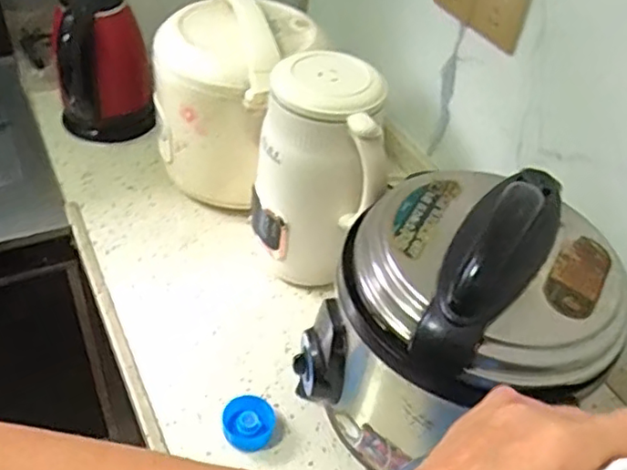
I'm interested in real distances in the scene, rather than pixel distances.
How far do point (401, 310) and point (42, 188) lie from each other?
0.62 metres

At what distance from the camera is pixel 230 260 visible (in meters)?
0.88

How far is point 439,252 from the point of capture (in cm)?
54.5

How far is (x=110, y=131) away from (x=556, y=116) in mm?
695

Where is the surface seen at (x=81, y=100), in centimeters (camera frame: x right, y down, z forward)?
(-37.6, -21.8, 100.5)

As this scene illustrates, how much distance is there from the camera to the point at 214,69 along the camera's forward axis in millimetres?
795

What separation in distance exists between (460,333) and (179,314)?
1.381 ft

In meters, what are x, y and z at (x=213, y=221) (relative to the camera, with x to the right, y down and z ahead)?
(-0.150, -0.020, 0.933)

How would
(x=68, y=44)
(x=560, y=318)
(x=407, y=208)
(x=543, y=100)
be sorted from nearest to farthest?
(x=560, y=318) < (x=407, y=208) < (x=543, y=100) < (x=68, y=44)

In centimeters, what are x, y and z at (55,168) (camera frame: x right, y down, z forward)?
(-40.7, -10.4, 97.7)

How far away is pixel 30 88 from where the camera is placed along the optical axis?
3.617 ft

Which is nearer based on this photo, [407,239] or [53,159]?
[407,239]

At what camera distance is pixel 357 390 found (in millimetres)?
649

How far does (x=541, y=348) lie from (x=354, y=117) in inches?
11.98

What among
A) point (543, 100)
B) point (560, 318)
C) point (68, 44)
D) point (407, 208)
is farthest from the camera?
point (68, 44)

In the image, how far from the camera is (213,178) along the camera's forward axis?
0.89 m

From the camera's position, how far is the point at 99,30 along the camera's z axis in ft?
3.06

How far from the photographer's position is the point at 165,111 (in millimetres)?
882

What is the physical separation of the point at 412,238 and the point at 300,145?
8.50 inches

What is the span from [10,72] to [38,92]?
0.07 m

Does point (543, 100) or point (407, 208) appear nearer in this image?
point (407, 208)

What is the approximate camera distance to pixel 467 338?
1.657ft

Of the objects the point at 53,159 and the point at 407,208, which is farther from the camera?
the point at 53,159
